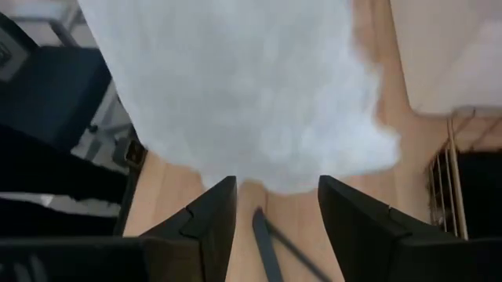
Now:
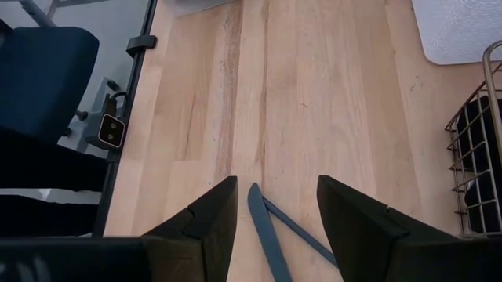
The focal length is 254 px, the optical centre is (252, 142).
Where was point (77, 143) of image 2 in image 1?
[85, 153]
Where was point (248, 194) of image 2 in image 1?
[252, 217]
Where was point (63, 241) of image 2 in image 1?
on the gripper
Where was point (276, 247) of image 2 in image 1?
[275, 265]
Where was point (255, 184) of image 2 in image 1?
[259, 207]
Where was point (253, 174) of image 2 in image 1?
[258, 199]
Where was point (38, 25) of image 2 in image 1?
[62, 44]
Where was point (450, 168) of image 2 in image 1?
[428, 202]
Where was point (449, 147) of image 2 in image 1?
[426, 186]
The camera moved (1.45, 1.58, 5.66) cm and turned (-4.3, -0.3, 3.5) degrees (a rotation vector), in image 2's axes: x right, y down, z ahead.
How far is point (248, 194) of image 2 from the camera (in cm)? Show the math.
Same point in image 1: (252, 217)
Lens distortion: small
Corrected for the turn = (252, 217) rotated by (4.3, 0.3, -3.5) degrees = (257, 197)
Shift in x = 257 - 248 = 9 px, too small to triangulate
Depth by eye ≈ 33.3 cm
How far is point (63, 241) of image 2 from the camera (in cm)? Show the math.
Same point in image 1: it moves with the camera, so can't triangulate
Depth by eye ≈ 3.4 cm
